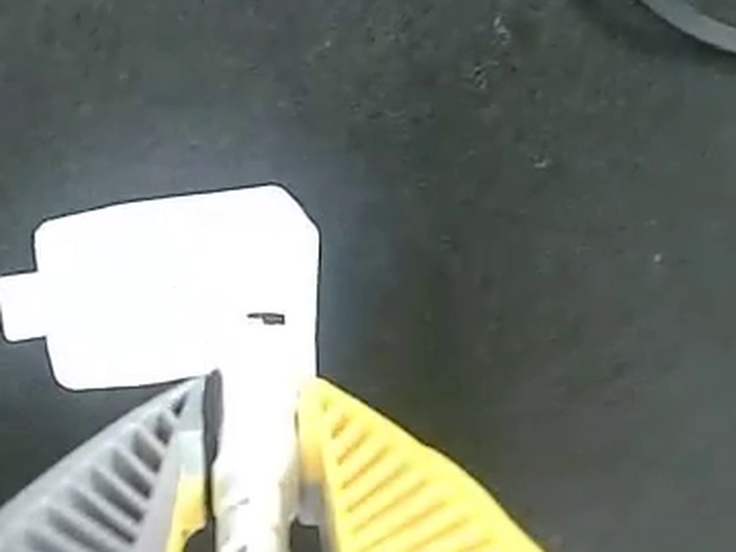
Question: How do the two-prong plug at pixel x=252, y=501 and point x=319, y=285 compare, which is closer to the camera?
Answer: two-prong plug at pixel x=252, y=501

Question: Please compute the straight-line distance between point x=669, y=352 and the two-prong plug at pixel x=252, y=501. (Unit: inches) Leave out the unit.
Answer: 7.3

Question: At what distance from the camera does point x=97, y=41 appear? (Unit: inches) Leave out the unit.
Answer: 6.4

Question: distance camera point x=146, y=397
(Unit: inches) Leave out the unit.
Answer: 7.9

Question: Tell me the distance from the viewpoint to point x=346, y=111. (Unit: inches) Leave out the unit.
Answer: 7.6

